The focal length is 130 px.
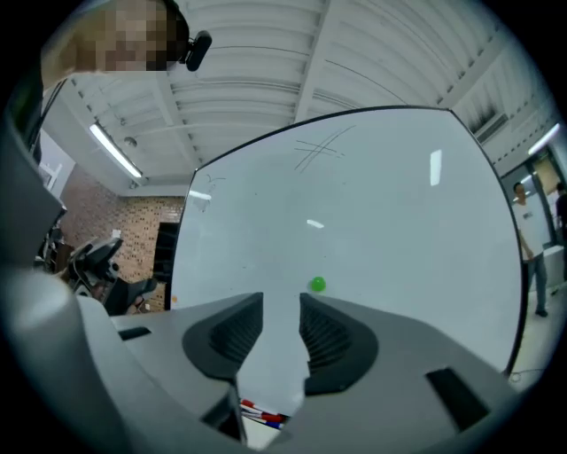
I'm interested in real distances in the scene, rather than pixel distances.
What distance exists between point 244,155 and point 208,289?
48.5 cm

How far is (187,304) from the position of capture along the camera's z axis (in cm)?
37.1

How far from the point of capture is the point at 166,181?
2.319 metres

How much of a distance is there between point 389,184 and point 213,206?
0.533 metres

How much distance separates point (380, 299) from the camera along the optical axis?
202 mm

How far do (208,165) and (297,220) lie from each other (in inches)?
21.53

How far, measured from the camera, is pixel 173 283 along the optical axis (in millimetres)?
433

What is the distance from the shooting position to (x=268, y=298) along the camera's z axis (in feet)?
0.925

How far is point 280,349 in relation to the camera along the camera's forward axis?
23.5 cm

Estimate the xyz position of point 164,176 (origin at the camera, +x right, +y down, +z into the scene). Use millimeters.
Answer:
(-2560, -1068, 2226)

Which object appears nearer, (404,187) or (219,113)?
(404,187)

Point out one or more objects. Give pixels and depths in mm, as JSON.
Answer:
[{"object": "magnet", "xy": [318, 285], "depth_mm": 254}]

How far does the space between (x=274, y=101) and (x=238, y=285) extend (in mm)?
1777

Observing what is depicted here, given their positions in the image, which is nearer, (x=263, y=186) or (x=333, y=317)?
(x=333, y=317)

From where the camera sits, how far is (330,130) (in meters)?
0.355

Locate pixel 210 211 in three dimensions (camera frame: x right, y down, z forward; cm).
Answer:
(-26.4, -5.1, 45.1)

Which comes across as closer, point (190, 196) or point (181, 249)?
point (181, 249)

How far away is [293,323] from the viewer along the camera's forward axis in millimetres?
247
